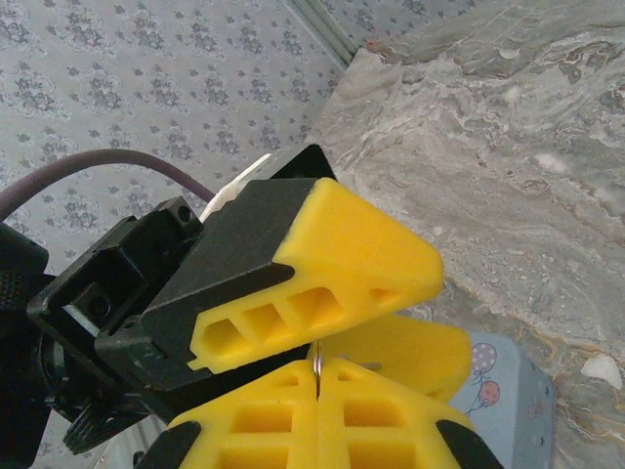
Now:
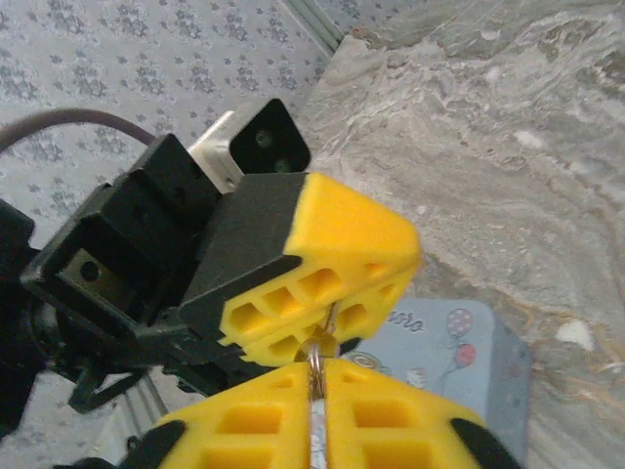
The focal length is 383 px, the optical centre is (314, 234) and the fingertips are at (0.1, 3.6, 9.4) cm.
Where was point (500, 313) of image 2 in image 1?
[521, 343]
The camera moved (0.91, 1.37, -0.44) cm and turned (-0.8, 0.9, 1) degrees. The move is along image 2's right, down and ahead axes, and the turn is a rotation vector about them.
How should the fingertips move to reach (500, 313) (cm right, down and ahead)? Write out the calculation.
In image 1: (521, 343)
Lens distortion: small
With the camera's turn undone = (521, 343) rotated by (0.8, -0.9, -1) degrees = (514, 333)
Shift in y = 333 - 313 = 20 px
Pixels from centre = 333 - 234 = 99 px
Depth = (focal length · move down - pixels from centre · move ahead) / shift = (383 · 1.37 - 99 · (-0.44)) / 20 = (524.71 - (-43.56)) / 20 = 568.27 / 20 = 28.4 cm
Right of the camera = (x - centre x) · depth / focal length = (500 - 314) · 28.4 / 383 = 13.8 cm
Down from the camera = (y - centre y) · depth / focal length = (313 - 234) · 28.4 / 383 = 5.9 cm
Offset = (right, down, depth) - fingertips = (13.8, 5.9, 28.4) - (0.1, 3.6, 9.4) = (13.7, 2.3, 19.0) cm
If I closed now, would that point be between the fingertips? no
